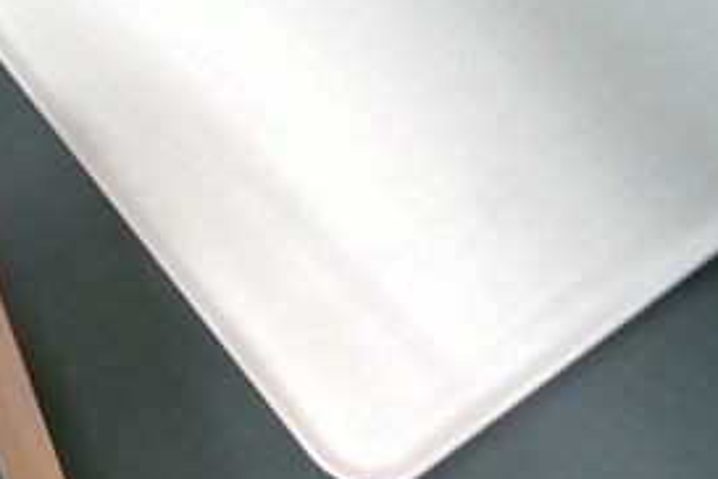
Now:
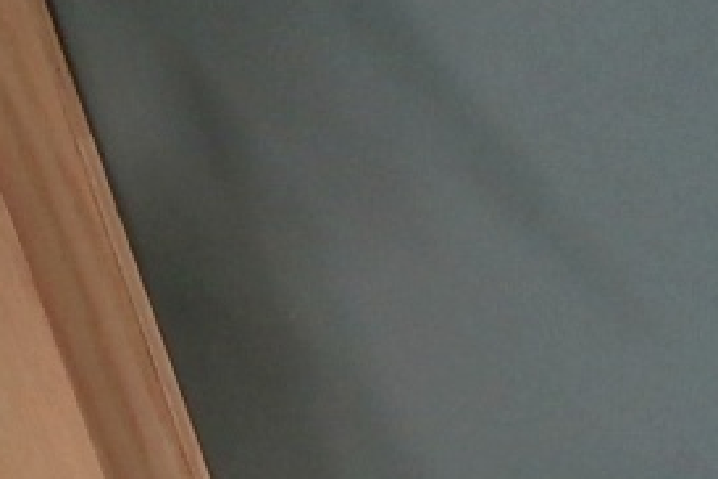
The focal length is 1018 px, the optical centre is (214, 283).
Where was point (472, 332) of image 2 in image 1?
out of view
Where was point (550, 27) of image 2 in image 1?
out of view
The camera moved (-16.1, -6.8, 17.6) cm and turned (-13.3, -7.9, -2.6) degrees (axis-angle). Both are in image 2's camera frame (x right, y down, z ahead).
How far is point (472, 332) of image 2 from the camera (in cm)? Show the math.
In image 1: out of view, so can't triangulate
Depth ≈ 36.3 cm
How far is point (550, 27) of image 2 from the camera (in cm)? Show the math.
In image 1: out of view, so can't triangulate
Depth ≈ 32.5 cm
